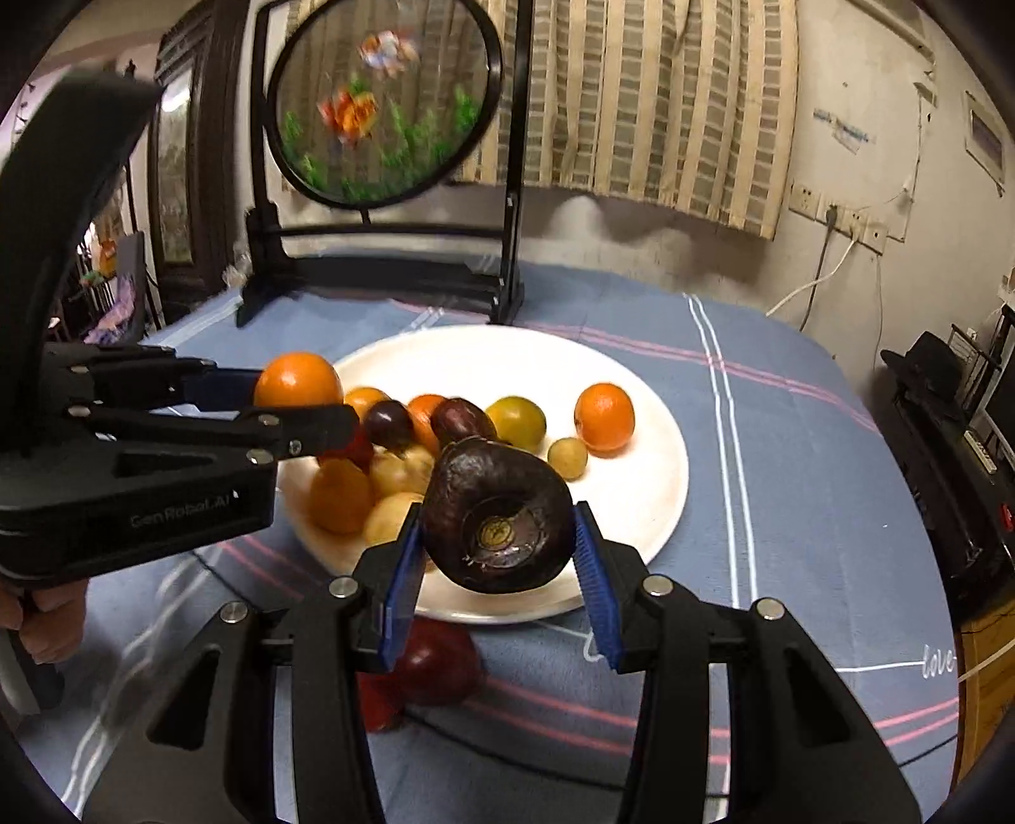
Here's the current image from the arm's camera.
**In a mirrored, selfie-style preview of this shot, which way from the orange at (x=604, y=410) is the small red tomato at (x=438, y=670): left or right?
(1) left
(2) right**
2

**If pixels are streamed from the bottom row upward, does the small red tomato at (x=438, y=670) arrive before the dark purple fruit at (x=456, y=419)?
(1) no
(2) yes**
2

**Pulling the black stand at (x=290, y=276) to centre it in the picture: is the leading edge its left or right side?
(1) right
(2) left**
1

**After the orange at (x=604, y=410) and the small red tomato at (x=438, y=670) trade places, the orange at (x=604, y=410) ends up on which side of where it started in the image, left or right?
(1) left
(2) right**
1

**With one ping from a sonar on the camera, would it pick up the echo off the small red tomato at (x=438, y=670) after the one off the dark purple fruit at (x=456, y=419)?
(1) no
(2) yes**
1

